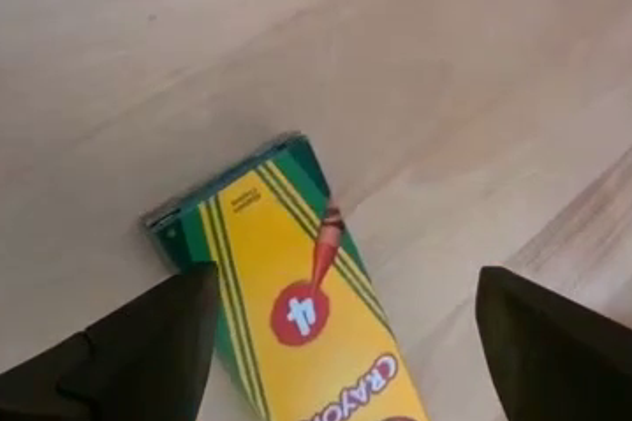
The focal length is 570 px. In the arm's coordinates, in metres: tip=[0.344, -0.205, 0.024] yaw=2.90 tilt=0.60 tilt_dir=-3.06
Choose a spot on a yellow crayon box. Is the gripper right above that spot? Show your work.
Yellow crayon box: pixel (294, 316)
Going straight down, the gripper lands at: (287, 262)
Gap right in the picture ~ 0.002 m
Gap up in the picture ~ -0.013 m
Picture right, in the arm's axes = (cos(yaw), sin(yaw)) = (cos(2.90), sin(2.90)) = (-0.971, 0.239)
Picture up, in the arm's axes = (-sin(yaw), cos(yaw)) = (-0.239, -0.971)
Move = gap right * picture right + gap up * picture up = 0.002 * (-0.971, 0.239) + (-0.013) * (-0.239, -0.971) = (0.001, 0.013) m
Goal = tip + move = (0.344, -0.205) + (0.001, 0.013) = (0.345, -0.192) m
Length of the move = sqrt(0.001**2 + 0.013**2) = 0.013 m
Lined up (within 0.02 m)? 0.013 < 0.02, so yes
